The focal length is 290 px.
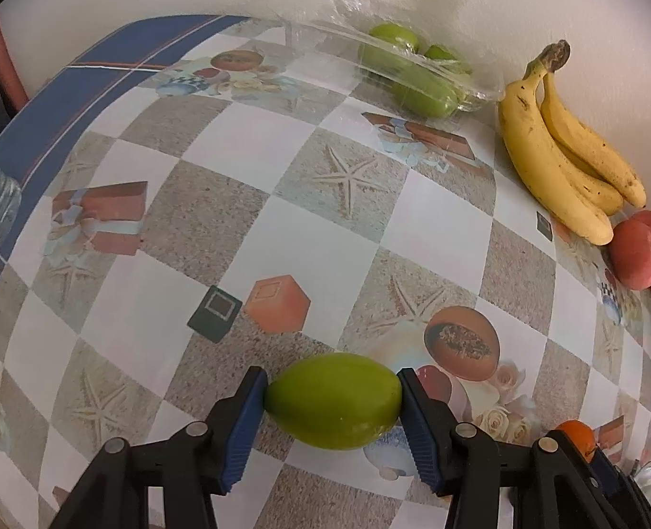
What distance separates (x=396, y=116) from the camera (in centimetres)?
20.9

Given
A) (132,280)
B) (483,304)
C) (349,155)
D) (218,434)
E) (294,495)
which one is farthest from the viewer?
(349,155)

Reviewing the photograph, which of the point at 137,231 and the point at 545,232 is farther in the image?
the point at 545,232

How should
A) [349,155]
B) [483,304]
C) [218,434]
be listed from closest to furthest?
[218,434] → [483,304] → [349,155]

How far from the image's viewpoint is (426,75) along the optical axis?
0.172m

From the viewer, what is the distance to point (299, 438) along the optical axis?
93 millimetres

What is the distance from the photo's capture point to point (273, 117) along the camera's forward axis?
0.184 metres

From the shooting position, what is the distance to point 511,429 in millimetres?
131

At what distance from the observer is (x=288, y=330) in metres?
0.138

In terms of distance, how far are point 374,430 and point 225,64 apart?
29.9 cm

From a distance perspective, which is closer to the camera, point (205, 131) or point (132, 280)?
point (132, 280)

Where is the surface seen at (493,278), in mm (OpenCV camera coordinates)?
(106, 6, 163)

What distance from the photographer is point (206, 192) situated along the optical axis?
158 millimetres

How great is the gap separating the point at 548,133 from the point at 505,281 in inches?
6.39

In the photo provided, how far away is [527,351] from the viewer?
0.489 feet

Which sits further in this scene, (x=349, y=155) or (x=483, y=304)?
(x=349, y=155)

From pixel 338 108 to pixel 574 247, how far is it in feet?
0.758

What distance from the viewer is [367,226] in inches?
6.42

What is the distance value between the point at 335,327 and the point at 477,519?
0.365 ft

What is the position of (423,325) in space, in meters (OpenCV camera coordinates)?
(0.052, 0.032, 0.148)

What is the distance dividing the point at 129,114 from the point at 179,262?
14.8 centimetres

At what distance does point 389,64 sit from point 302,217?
0.480ft

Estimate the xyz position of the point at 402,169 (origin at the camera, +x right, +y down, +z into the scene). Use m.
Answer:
(0.050, -0.063, 0.182)
